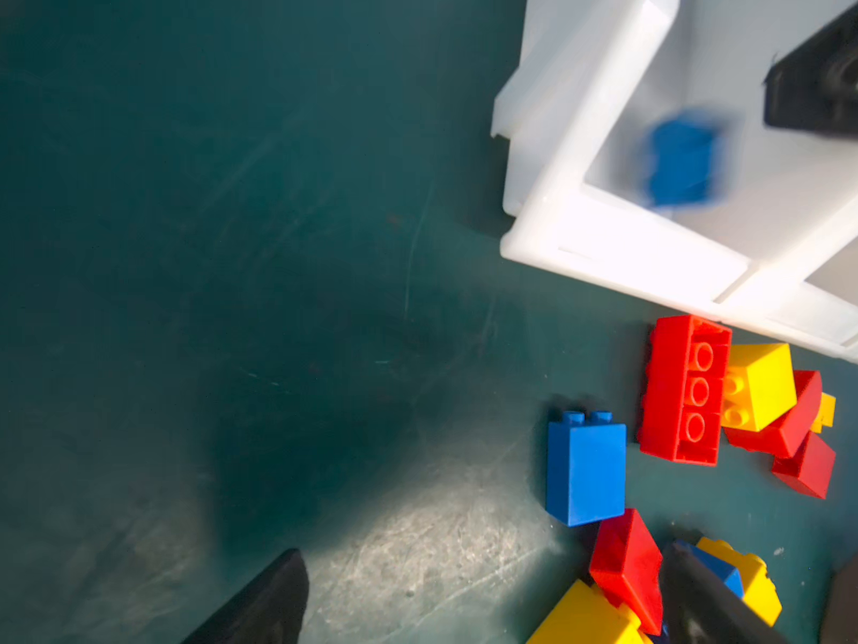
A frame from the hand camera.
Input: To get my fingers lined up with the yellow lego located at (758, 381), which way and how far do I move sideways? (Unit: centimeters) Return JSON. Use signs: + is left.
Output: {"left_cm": -14.0}
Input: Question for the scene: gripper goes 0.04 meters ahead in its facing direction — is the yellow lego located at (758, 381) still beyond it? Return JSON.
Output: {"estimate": true}
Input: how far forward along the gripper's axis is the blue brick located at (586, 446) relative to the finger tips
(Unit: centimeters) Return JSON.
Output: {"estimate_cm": 5.4}
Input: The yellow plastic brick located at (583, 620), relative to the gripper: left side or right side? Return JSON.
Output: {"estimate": "right"}
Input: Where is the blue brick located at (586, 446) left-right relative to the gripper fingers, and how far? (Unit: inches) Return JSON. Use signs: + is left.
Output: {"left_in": -1.7}
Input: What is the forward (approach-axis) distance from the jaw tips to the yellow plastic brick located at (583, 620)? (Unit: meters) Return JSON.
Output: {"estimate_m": 0.025}
